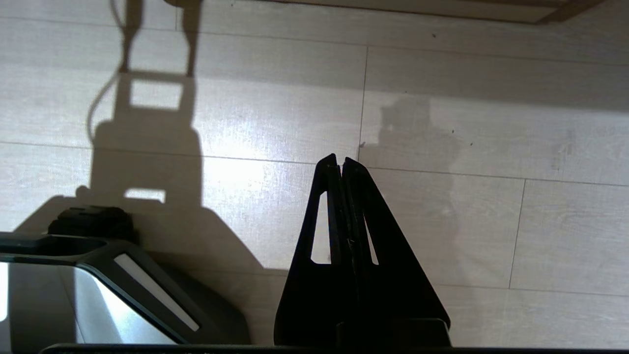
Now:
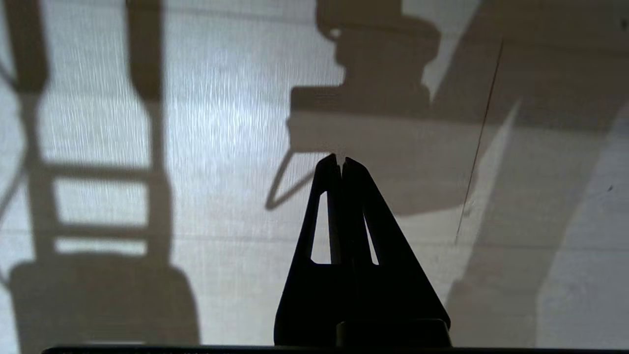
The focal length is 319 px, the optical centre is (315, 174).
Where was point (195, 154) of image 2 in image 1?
[209, 68]
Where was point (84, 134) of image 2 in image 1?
[153, 55]
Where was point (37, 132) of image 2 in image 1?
[129, 52]
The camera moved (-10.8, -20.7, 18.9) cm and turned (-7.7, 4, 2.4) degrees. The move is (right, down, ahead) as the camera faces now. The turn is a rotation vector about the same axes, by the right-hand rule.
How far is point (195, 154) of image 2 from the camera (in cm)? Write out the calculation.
Same point in image 1: (209, 68)
Lens distortion: small
Without the rotation = (209, 68) rotated by (7.7, -4, -2.4) degrees = (171, 20)
Shift in y = 20 - 154 = -134 px
Pixels from centre = 20 - 174 = -154 px
Depth = (focal length × move down - pixels from centre × move ahead) / shift = (319 × (-20.7) - (-154) × 18.9) / (-134) = (-6603.3 - (-2910.6)) / (-134) = -3692.7 / (-134) = 27.6 cm
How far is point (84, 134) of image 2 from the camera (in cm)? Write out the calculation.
Same point in image 1: (153, 55)
Lens distortion: small
Without the rotation = (153, 55) rotated by (7.7, -4, -2.4) degrees = (106, 5)
Shift in y = 5 - 134 = -129 px
Pixels from centre = 5 - 174 = -169 px
Depth = (focal length × move down - pixels from centre × move ahead) / shift = (319 × (-20.7) - (-169) × 18.9) / (-129) = (-6603.3 - (-3194.1)) / (-129) = -3409.2 / (-129) = 26.4 cm
